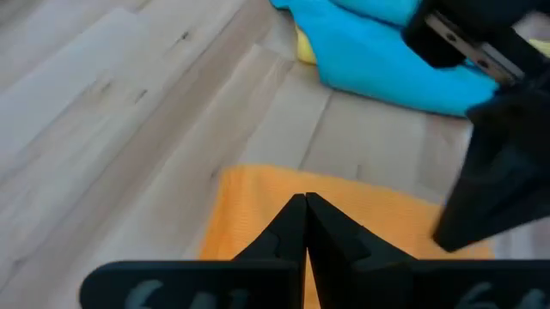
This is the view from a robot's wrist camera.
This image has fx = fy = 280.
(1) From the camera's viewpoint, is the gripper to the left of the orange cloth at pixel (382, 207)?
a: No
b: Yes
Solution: b
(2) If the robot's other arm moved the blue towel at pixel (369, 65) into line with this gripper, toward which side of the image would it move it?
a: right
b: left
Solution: b
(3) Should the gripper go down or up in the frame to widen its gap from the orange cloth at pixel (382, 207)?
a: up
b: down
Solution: a
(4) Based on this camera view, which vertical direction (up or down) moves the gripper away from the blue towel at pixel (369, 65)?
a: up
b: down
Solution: b
